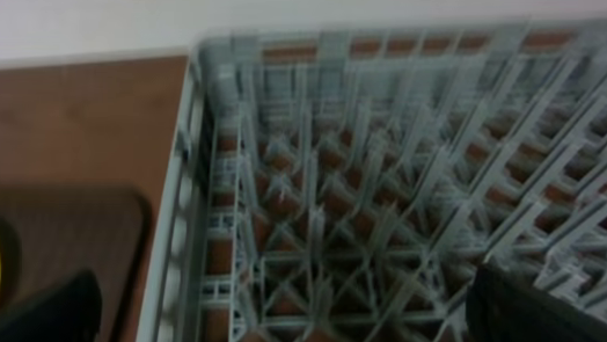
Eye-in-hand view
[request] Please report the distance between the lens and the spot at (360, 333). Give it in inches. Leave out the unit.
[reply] 11.9
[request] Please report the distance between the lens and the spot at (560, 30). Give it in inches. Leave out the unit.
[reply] 16.3
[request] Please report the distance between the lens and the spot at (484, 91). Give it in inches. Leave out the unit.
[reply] 18.4
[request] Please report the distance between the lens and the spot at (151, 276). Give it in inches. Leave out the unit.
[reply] 9.2
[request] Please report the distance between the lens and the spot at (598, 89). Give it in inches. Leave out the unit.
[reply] 17.6
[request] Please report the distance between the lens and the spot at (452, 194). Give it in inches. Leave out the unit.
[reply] 14.8
